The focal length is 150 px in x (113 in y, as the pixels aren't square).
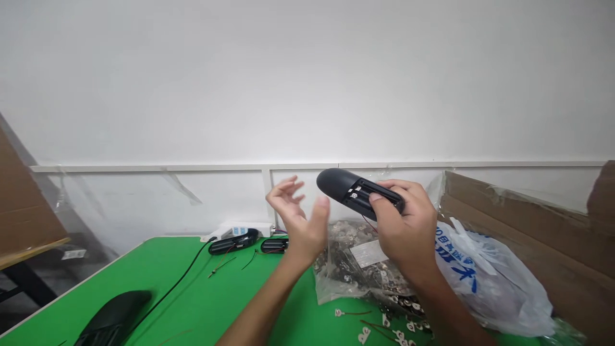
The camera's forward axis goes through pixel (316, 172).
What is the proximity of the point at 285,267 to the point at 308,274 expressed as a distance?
24.4cm

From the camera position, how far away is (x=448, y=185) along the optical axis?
0.510m

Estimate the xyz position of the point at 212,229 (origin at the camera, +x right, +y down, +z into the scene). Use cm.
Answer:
(-39.8, 29.1, 57.8)

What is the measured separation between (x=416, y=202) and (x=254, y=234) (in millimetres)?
500

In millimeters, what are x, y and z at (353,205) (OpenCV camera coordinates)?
(49, 58, 203)

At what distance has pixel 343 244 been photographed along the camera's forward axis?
41.7 centimetres

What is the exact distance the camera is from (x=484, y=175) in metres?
0.505

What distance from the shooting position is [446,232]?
378 mm

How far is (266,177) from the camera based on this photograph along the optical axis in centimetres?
47.4

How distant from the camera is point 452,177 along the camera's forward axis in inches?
18.83

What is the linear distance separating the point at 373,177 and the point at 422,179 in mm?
186

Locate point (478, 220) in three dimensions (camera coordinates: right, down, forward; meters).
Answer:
(0.451, 0.176, 0.420)

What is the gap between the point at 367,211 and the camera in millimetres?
190

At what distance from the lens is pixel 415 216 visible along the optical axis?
16.6 cm

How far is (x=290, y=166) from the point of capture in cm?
46.5

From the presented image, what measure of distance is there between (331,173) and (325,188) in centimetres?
3.2
